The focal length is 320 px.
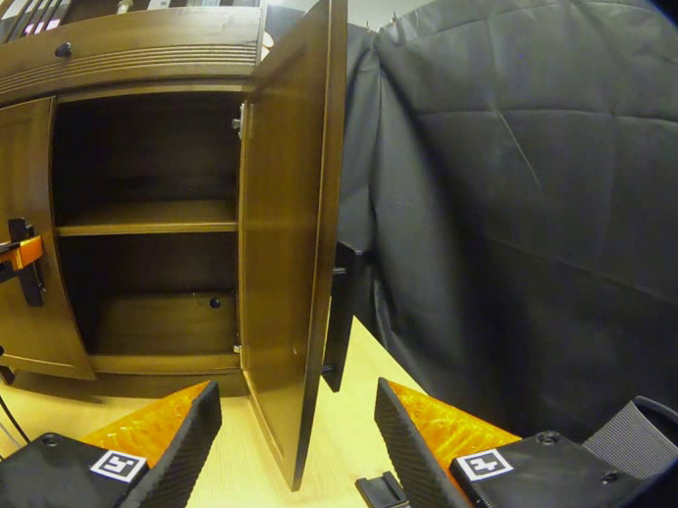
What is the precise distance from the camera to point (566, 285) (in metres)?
0.645

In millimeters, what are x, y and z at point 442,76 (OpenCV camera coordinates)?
(354, -640, 825)

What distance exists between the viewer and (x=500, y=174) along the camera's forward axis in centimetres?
75.3

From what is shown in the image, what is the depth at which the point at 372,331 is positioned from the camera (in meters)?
1.225

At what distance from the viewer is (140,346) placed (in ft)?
1.606

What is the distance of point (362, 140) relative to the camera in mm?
1161

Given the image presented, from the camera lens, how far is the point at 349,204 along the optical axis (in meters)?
1.185

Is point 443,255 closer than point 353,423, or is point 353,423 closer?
point 353,423

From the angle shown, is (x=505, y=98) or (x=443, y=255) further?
(x=443, y=255)

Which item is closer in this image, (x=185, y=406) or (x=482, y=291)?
(x=185, y=406)

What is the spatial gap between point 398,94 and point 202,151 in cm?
76.5

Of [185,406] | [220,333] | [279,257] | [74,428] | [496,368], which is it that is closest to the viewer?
[185,406]

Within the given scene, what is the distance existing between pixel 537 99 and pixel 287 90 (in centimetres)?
75.4

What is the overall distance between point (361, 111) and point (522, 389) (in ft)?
4.123

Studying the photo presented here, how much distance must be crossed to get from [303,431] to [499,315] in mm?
794

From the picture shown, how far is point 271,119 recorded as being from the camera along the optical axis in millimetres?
235

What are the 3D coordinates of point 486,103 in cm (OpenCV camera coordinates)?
(43.3, -47.5, 72.4)

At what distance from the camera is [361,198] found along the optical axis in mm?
1194

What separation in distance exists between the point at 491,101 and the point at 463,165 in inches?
9.42

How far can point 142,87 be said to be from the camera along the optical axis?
29.5cm

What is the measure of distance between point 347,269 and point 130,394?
0.577m

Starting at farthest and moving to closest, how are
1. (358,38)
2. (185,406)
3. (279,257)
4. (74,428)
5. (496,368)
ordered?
(358,38)
(496,368)
(74,428)
(279,257)
(185,406)

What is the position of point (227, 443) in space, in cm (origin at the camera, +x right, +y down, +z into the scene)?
(-17.6, 36.7, 41.5)
